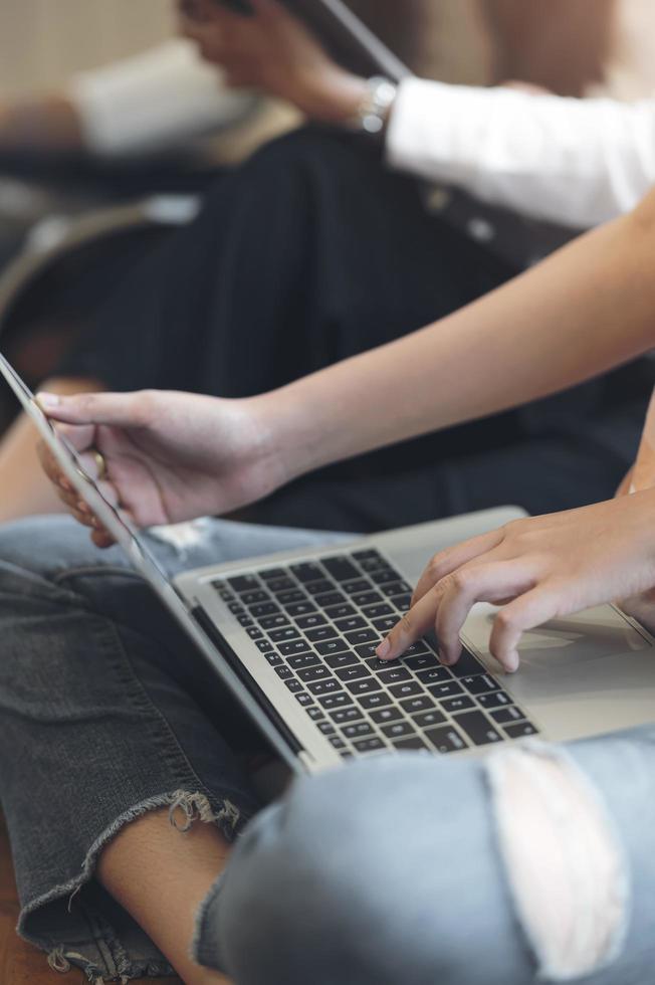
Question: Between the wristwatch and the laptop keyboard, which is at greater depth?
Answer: the wristwatch

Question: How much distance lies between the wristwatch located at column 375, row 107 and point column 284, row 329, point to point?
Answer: ~20.2 cm

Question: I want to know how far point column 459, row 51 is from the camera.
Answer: ~162.5 cm

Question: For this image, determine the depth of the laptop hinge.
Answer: ~99.0 cm

